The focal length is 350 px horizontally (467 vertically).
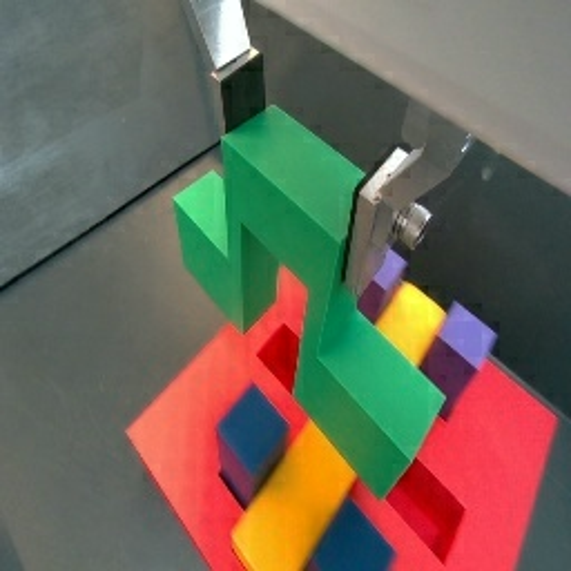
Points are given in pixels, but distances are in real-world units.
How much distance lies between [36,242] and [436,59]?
426 millimetres

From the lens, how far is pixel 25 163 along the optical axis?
0.373 metres

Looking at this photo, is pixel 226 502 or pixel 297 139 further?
pixel 226 502

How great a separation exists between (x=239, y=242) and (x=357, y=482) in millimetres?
153

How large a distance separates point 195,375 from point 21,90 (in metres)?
0.321

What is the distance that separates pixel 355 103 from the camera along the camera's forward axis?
1.240ft

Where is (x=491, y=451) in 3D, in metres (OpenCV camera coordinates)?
(0.155, 0.091, 0.251)

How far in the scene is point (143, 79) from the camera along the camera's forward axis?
448 millimetres

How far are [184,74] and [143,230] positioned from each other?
0.607ft

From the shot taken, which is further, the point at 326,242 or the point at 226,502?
the point at 226,502

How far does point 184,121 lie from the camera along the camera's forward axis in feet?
1.560

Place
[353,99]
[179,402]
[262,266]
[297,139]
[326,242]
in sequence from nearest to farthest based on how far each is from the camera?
[326,242] < [297,139] < [262,266] < [179,402] < [353,99]

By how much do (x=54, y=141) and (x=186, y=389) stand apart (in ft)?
0.942

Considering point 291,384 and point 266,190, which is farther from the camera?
point 291,384

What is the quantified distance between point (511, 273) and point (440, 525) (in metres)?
0.184

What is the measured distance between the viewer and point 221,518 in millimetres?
220

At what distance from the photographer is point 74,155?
1.311ft

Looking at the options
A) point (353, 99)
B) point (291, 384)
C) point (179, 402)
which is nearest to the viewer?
point (179, 402)

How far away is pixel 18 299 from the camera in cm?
35.6

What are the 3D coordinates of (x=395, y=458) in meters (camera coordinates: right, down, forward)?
(0.050, 0.056, 0.148)

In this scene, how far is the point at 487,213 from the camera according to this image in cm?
32.3

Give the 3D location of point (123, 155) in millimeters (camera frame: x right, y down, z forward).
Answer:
(-193, -121, 429)

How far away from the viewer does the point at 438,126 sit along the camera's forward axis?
0.302 ft
